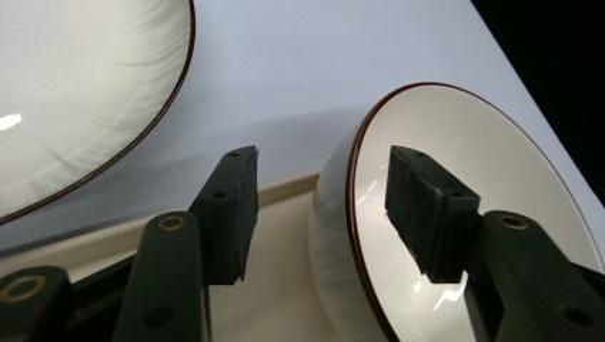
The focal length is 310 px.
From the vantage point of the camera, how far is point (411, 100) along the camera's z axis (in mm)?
130

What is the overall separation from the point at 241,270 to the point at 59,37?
123 mm

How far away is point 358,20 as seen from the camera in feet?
0.755

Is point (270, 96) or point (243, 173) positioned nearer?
point (243, 173)

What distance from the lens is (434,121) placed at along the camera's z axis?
0.143 meters

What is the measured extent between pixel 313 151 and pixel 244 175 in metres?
0.084

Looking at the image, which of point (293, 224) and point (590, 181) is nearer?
point (293, 224)

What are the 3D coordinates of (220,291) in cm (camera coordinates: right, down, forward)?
(-3.1, 4.6, 11.8)

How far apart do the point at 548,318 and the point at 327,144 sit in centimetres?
13.2

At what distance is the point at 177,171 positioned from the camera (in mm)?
129

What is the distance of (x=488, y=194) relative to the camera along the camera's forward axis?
156mm

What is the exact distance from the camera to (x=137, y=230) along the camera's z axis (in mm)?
105

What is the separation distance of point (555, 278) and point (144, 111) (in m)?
0.119

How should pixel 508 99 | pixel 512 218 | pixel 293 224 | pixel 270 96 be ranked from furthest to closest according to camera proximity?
pixel 508 99 → pixel 270 96 → pixel 293 224 → pixel 512 218

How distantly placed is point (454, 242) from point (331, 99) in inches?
5.06

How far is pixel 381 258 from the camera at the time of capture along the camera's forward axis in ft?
0.516

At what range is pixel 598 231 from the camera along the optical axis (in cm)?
26.4

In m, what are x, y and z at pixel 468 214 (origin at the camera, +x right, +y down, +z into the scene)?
(0.039, 0.010, 0.072)

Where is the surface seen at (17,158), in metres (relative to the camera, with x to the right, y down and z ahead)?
(-0.092, -0.004, 0.100)

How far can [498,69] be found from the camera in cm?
30.2

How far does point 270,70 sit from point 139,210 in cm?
10.1

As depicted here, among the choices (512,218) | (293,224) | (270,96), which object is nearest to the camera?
(512,218)
